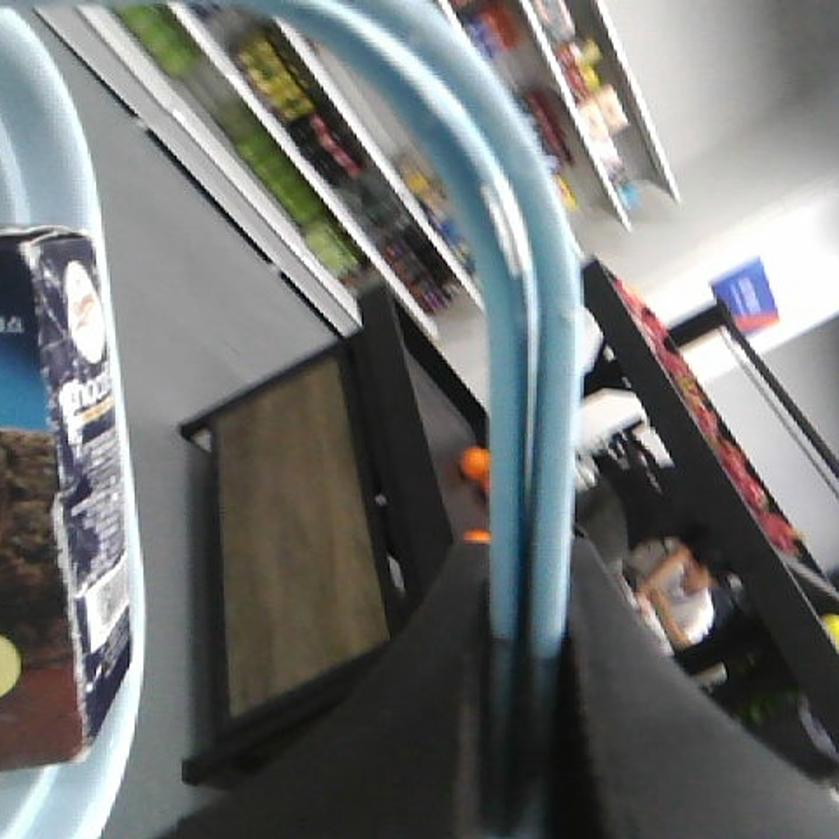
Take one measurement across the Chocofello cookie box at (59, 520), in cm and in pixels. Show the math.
Physical size ≈ 12.4 cm
Edges: (59, 229), (59, 761)
Apparent size = 761 − 229 = 532 px
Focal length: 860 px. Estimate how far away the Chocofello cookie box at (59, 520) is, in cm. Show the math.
Depth = focal length × physical size ÷ apparent size = 860 × 12.4 ÷ 532 = 20.0 cm
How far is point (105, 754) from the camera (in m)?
0.224
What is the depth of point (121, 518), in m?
0.220
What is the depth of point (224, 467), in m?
1.990
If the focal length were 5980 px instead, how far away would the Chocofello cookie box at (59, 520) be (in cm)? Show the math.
Depth = focal length × physical size ÷ apparent size = 5980 × 12.4 ÷ 532 = 139.4 cm
